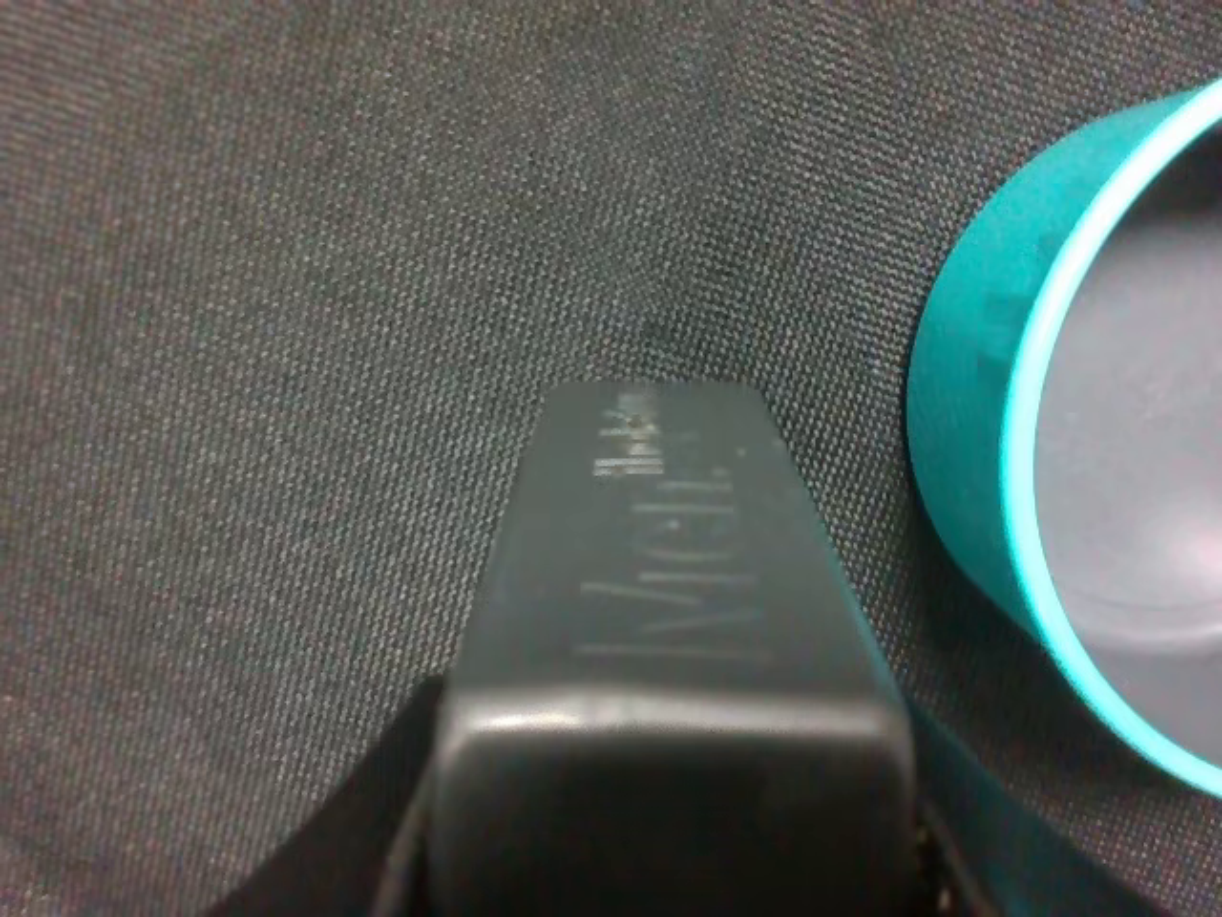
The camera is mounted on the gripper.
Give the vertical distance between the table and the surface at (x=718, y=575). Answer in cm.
It's 11.6cm up.
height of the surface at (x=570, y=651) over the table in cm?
It's 13.0cm up.
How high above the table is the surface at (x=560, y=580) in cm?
It's 11.7cm up.
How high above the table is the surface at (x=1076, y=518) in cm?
It's 0.0cm up.
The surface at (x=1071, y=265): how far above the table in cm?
Its height is 6.2cm.
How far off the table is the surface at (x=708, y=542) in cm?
It's 10.8cm up.
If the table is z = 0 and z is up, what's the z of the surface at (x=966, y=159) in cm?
Its height is 0.0cm.
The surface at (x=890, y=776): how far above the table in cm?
Its height is 13.9cm.
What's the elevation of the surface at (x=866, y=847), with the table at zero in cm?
It's 13.9cm up.
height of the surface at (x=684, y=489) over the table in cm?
It's 9.3cm up.
